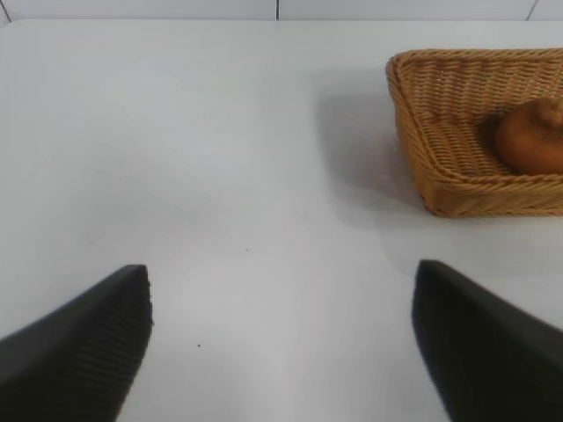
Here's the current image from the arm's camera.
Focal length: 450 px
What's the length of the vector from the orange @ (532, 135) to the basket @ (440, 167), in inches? ~5.6 inches
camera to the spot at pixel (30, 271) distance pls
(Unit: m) ~0.393 metres
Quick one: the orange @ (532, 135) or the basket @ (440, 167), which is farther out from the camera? the orange
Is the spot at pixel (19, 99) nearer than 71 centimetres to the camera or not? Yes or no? yes
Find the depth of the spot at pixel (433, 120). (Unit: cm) ~53.0 centimetres
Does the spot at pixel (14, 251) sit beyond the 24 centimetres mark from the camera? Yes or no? yes
